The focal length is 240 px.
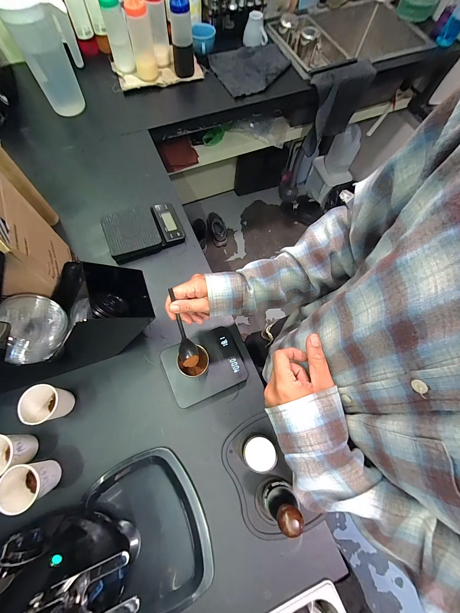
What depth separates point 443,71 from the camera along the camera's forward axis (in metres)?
1.24

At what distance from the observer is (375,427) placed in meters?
0.25

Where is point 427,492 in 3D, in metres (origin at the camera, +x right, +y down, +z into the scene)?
(0.160, 0.154, 0.201)

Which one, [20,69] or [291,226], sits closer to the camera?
[20,69]

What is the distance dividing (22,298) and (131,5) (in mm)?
884

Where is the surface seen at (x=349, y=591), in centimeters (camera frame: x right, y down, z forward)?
(20.3, 49.5, 40.5)

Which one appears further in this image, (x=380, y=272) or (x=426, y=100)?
(x=426, y=100)

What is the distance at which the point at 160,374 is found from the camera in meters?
0.52

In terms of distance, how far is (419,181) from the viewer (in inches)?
9.88

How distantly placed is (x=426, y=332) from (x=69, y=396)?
0.58 m

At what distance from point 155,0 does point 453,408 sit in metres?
1.17

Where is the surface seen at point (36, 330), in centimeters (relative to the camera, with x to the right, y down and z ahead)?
(-32.4, 4.1, 37.8)

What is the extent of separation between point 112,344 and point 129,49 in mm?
948

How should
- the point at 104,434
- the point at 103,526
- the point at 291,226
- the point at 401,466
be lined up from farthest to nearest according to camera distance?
the point at 291,226 → the point at 104,434 → the point at 103,526 → the point at 401,466

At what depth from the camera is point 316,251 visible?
404 millimetres

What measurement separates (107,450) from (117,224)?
1.729 feet

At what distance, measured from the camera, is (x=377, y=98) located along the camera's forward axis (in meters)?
1.24

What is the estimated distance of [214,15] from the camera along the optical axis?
93.3 cm

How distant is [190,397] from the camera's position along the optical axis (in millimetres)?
476

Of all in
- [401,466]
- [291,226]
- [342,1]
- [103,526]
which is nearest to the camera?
[401,466]

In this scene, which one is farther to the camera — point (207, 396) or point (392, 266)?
point (207, 396)

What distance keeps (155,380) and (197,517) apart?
0.882 feet

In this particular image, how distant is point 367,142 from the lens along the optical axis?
5.275 feet
